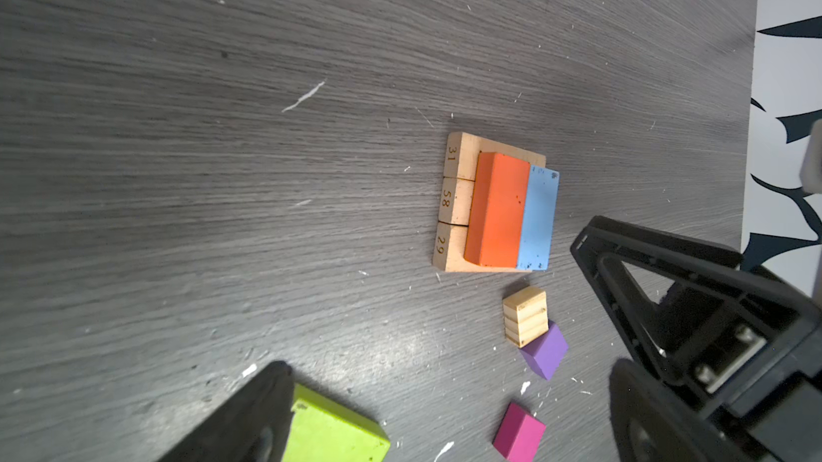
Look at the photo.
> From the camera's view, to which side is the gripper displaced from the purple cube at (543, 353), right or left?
left
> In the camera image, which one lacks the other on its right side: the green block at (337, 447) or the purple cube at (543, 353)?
the purple cube
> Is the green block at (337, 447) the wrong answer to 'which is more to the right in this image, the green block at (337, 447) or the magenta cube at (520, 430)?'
yes
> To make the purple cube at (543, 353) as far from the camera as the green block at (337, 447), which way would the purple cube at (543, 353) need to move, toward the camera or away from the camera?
toward the camera
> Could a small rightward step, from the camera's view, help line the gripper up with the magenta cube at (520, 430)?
yes
